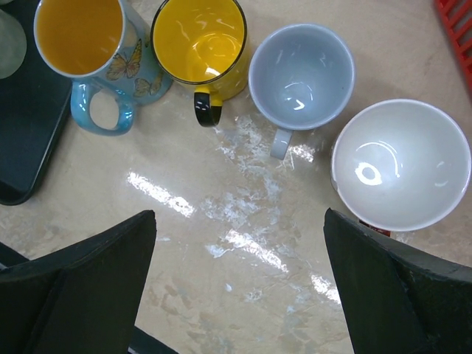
(1) In the camera view, is neither 'the gripper is left of the yellow mug located at (200, 42)' nor 'the yellow mug located at (200, 42) is right of the gripper' false? Return JSON.
Solution: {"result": "no"}
(2) Is the red basket located at (454, 11)'s pixel x-coordinate less than half the image width? Return JSON.
Solution: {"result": "no"}
(3) Would cropping away the right half of the photo leave the part of the red basket located at (454, 11) in it? Return JSON.
Solution: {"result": "no"}
